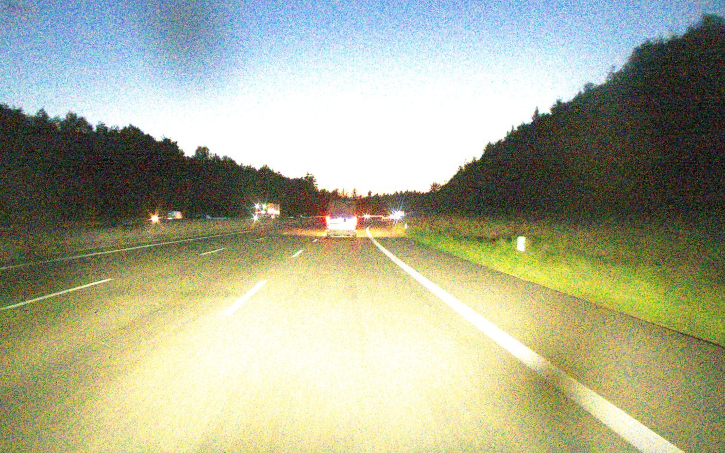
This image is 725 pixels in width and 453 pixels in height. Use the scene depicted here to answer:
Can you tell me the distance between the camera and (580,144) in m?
50.9

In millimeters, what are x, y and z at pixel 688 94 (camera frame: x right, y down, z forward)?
(17066, -6576, 41253)

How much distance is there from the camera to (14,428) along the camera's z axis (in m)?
5.57

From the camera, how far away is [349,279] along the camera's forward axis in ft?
63.5

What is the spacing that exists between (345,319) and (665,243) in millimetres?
12383

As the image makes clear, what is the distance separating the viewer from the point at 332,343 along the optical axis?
9.67 metres

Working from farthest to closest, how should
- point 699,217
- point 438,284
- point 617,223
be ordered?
point 617,223
point 699,217
point 438,284

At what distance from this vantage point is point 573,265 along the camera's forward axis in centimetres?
1817

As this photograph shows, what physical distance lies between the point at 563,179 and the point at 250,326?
36687 millimetres

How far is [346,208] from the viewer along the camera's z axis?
51.1m

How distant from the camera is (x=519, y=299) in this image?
15280mm

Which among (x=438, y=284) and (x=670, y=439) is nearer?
(x=670, y=439)

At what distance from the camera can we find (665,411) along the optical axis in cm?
640

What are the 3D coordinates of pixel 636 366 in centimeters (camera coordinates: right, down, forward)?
(290, 141, 836)

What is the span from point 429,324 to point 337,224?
39.4 metres

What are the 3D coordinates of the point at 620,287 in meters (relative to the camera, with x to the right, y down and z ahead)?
(4.88, 1.09, 14.92)

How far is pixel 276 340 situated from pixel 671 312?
653cm

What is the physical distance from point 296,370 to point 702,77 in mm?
42265

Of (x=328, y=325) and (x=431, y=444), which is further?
(x=328, y=325)

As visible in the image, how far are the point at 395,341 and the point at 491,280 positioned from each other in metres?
10.0

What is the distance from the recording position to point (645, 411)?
6.44 metres

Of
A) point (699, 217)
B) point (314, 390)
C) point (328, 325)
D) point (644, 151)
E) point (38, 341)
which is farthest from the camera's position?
point (644, 151)

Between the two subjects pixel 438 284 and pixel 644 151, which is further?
pixel 644 151
